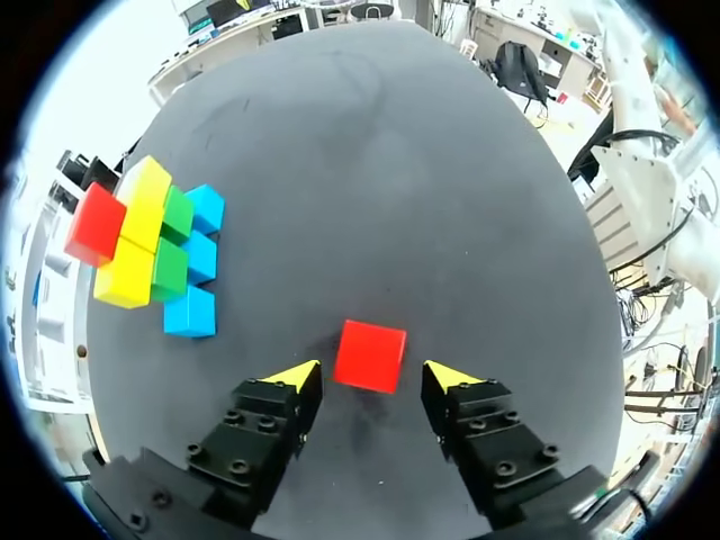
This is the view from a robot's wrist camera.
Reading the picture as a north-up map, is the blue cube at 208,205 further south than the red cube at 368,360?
No

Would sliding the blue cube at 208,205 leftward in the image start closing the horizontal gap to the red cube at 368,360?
No

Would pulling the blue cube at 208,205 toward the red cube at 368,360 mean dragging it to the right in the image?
Yes

